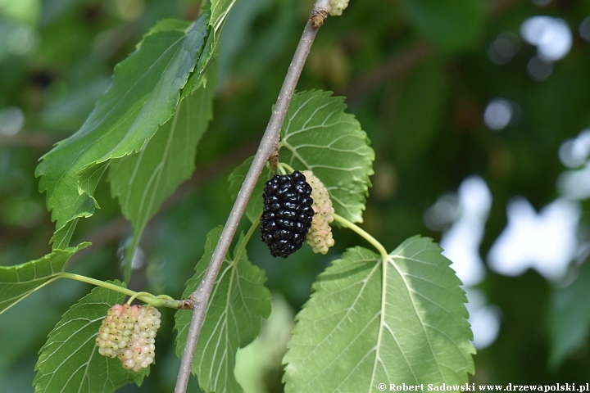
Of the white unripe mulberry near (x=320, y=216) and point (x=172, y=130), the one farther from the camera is point (x=172, y=130).
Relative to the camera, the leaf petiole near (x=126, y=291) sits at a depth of 24cm.
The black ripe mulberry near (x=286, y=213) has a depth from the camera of 25cm.
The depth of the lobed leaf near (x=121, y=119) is 26cm.
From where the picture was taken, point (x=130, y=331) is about 24cm away.
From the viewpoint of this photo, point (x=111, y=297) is 25cm away.
